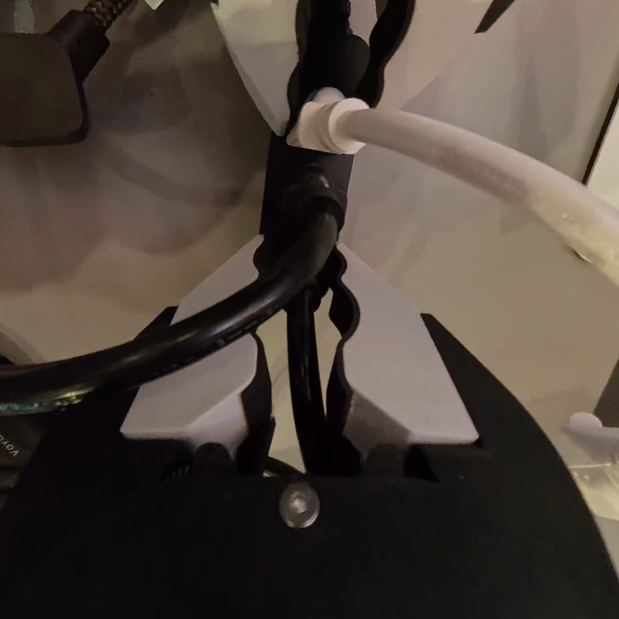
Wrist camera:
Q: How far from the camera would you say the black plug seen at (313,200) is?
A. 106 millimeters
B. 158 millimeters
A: A. 106 millimeters
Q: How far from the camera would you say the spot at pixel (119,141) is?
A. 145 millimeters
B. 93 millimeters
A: A. 145 millimeters
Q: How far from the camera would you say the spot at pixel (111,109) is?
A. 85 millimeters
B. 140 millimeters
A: B. 140 millimeters
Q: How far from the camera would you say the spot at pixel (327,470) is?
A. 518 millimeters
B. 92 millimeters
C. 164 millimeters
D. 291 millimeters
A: B. 92 millimeters
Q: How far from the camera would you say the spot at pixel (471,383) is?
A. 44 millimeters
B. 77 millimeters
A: B. 77 millimeters
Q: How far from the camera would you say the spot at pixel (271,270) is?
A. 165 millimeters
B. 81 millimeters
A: B. 81 millimeters
